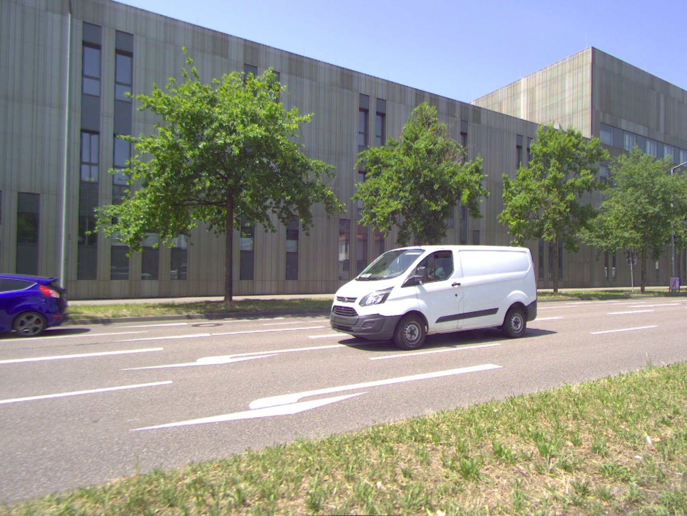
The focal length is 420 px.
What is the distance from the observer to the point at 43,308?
10194 millimetres

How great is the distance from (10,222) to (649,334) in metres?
23.3

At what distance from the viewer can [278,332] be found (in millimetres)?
9852

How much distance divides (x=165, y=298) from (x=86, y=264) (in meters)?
4.88

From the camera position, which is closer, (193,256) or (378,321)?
(378,321)

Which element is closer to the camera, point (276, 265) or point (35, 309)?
point (35, 309)

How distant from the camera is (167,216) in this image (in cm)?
1452

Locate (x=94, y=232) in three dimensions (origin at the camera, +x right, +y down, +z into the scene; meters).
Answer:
(-11.55, -1.12, 20.08)

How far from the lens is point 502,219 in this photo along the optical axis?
27563mm

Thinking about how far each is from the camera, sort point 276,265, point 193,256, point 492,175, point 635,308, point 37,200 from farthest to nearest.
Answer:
point 492,175 → point 276,265 → point 193,256 → point 37,200 → point 635,308

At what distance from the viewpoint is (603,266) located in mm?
40226

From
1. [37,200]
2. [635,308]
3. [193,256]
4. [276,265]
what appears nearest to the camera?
[635,308]

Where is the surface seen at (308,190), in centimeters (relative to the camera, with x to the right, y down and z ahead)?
(-128, -240, 1578)

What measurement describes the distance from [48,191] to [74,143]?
2375 mm

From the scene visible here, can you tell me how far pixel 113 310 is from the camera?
13436mm

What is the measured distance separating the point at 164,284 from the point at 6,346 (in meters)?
13.5

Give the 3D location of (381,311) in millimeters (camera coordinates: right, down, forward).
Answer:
(727, 986, 7986)

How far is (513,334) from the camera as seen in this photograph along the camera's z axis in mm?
9219

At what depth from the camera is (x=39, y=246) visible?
62.9 feet

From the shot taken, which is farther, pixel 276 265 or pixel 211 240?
pixel 276 265

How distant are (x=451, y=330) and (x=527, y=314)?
5.70 ft

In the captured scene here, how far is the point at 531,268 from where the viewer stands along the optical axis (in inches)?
383

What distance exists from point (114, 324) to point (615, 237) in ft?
102
